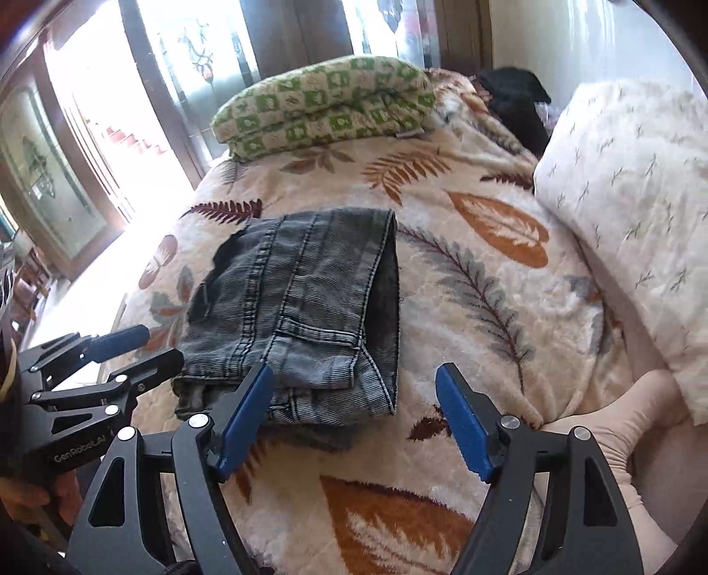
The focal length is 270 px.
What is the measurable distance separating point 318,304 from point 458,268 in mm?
162

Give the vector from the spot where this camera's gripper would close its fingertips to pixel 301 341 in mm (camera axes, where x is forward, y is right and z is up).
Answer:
(73, -40, 1)

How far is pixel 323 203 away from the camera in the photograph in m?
0.381

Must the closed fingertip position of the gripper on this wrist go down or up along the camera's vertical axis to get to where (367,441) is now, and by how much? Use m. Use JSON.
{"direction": "down", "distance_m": 0.081}

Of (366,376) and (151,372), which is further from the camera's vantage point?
(366,376)

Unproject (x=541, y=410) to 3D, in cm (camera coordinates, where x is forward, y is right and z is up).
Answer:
(19.4, 17.9, -10.9)

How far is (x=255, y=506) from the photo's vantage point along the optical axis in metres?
0.167

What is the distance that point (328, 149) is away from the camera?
489 mm

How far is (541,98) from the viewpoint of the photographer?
0.417 meters

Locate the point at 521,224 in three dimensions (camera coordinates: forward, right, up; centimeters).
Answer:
(30.9, 23.0, 9.6)

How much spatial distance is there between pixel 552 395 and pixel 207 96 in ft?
5.143

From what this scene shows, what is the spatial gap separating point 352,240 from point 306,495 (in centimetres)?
22.3

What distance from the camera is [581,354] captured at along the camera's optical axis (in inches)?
7.98

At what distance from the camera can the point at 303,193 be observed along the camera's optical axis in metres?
0.405

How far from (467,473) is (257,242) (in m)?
0.271

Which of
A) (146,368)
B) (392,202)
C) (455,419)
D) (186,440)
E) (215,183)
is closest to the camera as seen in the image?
(186,440)

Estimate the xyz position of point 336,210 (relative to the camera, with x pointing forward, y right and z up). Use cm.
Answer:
(24.6, -1.5, 7.9)

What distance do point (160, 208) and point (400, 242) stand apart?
1934mm

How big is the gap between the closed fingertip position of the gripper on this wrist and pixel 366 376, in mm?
66

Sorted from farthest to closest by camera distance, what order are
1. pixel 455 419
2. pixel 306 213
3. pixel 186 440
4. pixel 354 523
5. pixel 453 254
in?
pixel 453 254 > pixel 306 213 > pixel 354 523 > pixel 455 419 > pixel 186 440

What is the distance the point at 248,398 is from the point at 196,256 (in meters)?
0.350

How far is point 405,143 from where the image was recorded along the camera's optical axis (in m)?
0.465

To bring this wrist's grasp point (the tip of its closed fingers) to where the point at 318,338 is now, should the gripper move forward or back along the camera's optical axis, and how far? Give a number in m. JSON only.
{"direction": "forward", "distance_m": 0.074}

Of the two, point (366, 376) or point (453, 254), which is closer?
point (366, 376)

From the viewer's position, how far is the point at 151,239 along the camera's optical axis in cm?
131.2

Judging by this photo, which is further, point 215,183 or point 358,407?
point 215,183

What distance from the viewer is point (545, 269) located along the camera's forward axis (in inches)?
10.43
